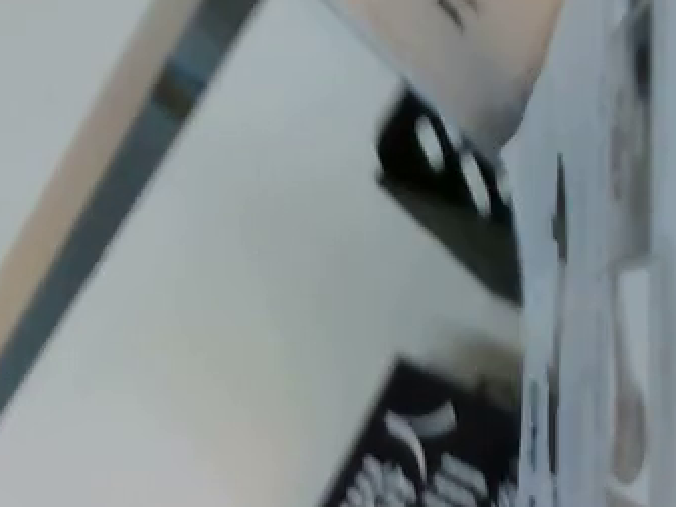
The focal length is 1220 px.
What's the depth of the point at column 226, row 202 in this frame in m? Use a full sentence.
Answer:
The point at column 226, row 202 is at a depth of 0.671 metres.
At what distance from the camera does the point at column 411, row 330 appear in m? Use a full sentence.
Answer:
In this image, the depth of the point at column 411, row 330 is roughly 0.546 metres.
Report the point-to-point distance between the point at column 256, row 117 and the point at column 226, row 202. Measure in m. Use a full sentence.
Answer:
The direct distance between the point at column 256, row 117 and the point at column 226, row 202 works out to 0.054 metres.
